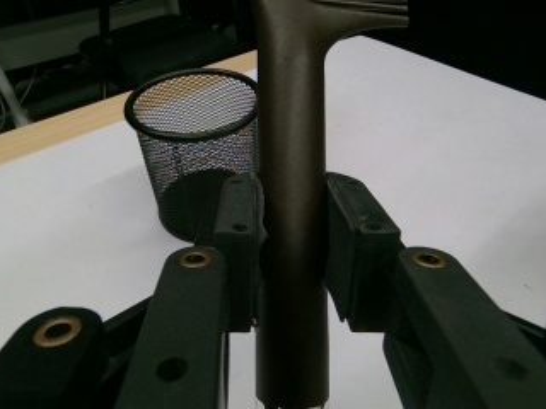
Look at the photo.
- How far off is the point at (447, 159) from whoever took this picture? (Unit: cm) Leave out the unit.
= 35.7
- distance camera the point at (69, 40)
(Unit: cm) Leave out the unit.
= 143.3
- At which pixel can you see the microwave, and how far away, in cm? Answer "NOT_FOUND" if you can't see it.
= NOT_FOUND
- Estimate the true distance between the point at (185, 123) and the handle at (292, 103). (Unit: cm) Leave out the unit. Answer "NOT_FOUND" if you can't see it.
= 21.3
